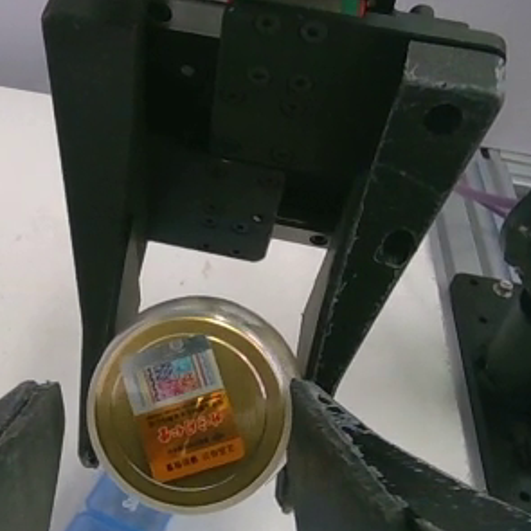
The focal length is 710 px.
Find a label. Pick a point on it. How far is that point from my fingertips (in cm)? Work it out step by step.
Where the fingertips would meet: pixel (170, 398), depth ≈ 14.9 cm
Label: pixel (188, 423), depth ≈ 13.5 cm
Ahead = object depth - fingertip depth = 13.5 - 14.9 = -1.4 cm
Right of the fingertips ≈ 0.3 cm
Down from the fingertips ≈ 0.3 cm
Distance = √(ahead² + right² + down²) = √((-1.4)² + 0.3² + 0.3²) = 1.5 cm
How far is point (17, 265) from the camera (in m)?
0.47
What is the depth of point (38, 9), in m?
0.64
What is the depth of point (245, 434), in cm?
13.5
